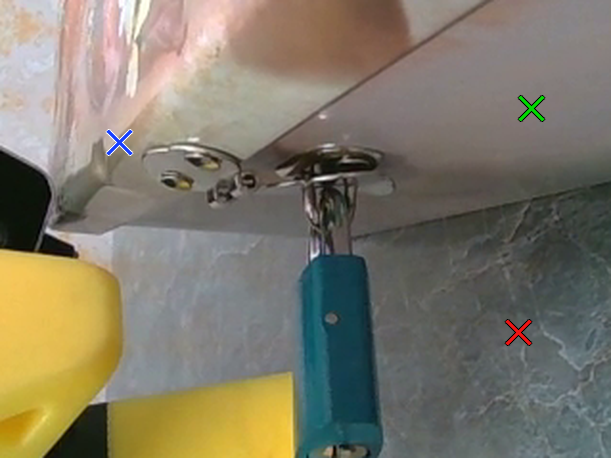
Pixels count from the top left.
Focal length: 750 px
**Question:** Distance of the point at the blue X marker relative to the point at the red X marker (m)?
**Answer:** 0.091

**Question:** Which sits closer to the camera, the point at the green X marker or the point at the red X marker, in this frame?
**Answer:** point at the green X marker

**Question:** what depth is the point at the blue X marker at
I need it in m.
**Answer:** 0.108

